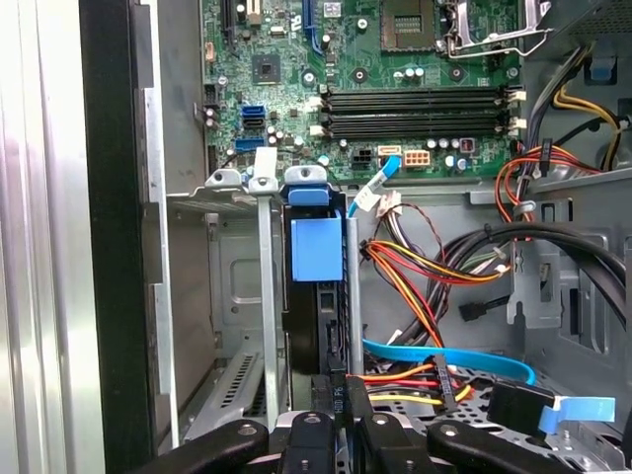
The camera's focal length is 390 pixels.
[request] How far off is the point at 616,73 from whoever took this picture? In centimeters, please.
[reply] approx. 31.3 cm
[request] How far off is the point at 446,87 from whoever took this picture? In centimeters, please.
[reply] approx. 30.0 cm
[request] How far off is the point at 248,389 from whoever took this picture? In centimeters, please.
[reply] approx. 23.5 cm
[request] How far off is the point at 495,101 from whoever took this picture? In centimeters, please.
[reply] approx. 29.7 cm
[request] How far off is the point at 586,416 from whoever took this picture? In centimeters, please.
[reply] approx. 12.6 cm
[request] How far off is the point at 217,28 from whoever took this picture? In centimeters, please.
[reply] approx. 29.8 cm
